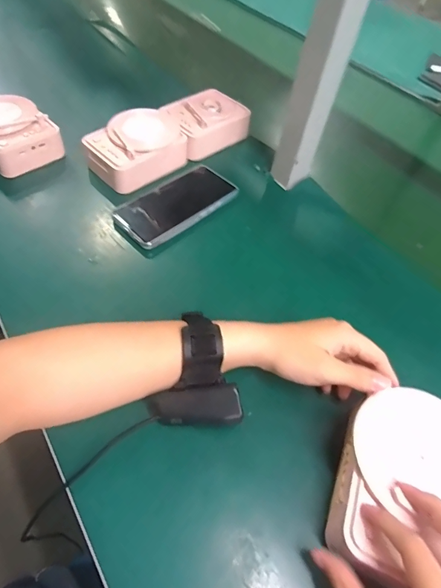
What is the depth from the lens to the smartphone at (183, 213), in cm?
50.5
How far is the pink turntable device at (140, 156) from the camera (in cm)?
54.8
